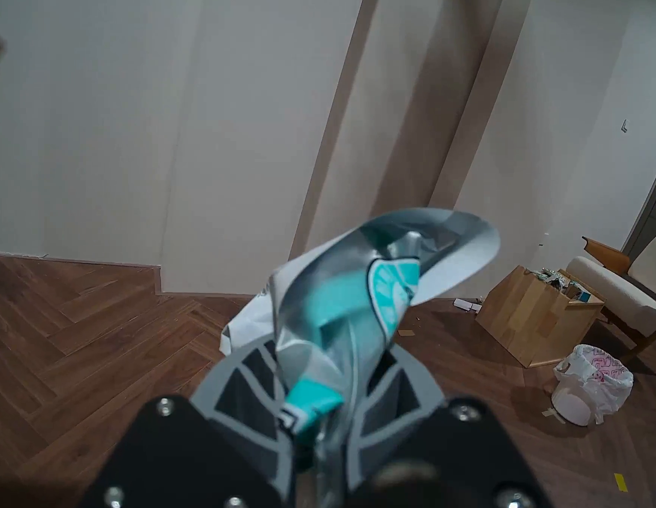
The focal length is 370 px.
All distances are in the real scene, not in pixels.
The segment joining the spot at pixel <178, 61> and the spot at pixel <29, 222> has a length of 2.7 feet.
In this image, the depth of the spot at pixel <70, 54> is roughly 3.4 feet.
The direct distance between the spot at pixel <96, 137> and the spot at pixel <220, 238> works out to 1.9 feet.
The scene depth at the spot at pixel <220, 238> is 4.5 feet.
